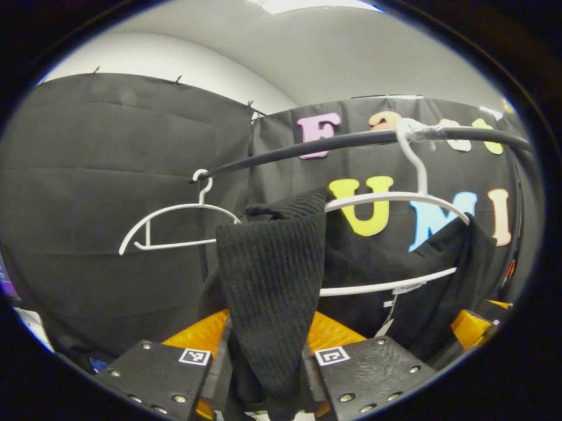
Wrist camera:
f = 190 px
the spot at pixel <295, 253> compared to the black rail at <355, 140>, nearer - the spot at pixel <295, 253>
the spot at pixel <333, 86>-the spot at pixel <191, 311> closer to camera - the spot at pixel <191, 311>
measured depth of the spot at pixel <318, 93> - 2.95 m
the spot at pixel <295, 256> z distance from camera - 0.09 m
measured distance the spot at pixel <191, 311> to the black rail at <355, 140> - 1.14 m
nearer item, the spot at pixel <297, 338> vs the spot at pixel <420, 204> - the spot at pixel <297, 338>
